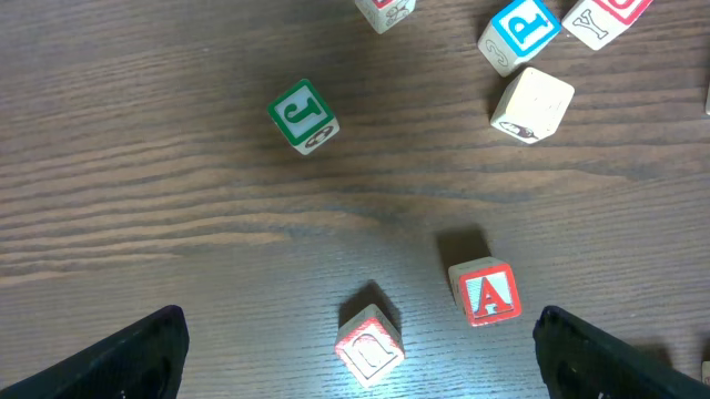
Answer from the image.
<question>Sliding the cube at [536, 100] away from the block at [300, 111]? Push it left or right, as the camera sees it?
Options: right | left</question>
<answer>right</answer>
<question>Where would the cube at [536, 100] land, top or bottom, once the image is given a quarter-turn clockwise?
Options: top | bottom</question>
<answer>bottom</answer>
